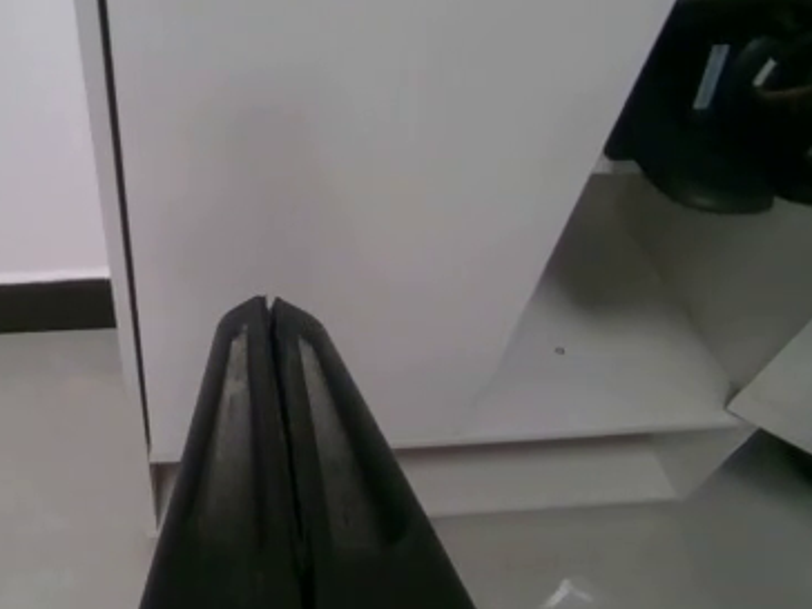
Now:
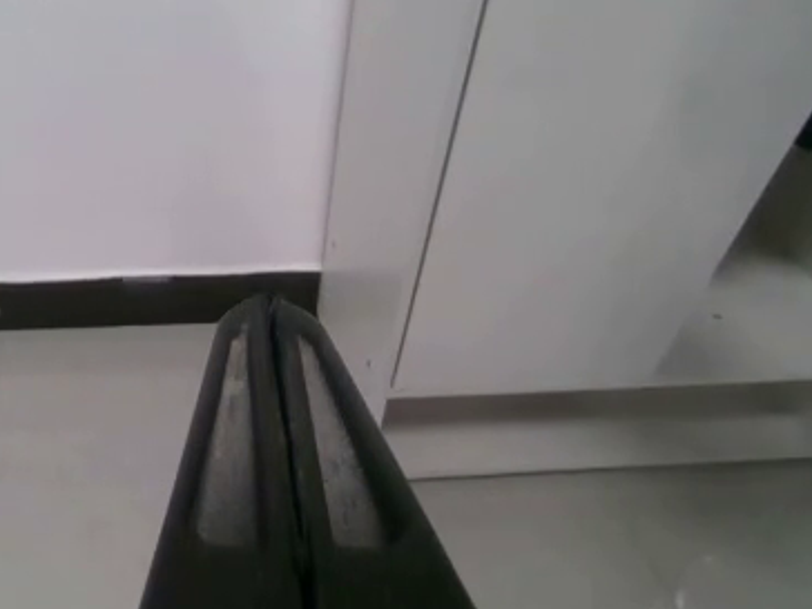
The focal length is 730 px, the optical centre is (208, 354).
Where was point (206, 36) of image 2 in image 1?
out of view
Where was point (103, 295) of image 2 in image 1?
out of view
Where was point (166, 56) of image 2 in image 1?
out of view
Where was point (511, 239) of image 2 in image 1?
[229, 298]
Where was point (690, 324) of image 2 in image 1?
[527, 361]
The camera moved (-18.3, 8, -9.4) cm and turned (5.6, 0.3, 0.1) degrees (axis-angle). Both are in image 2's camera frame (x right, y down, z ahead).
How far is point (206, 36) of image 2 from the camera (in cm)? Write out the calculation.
In image 1: out of view, so can't triangulate
Estimated depth: about 57.9 cm
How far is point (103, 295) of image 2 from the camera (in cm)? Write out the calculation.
In image 1: out of view, so can't triangulate
Estimated depth: about 72.6 cm
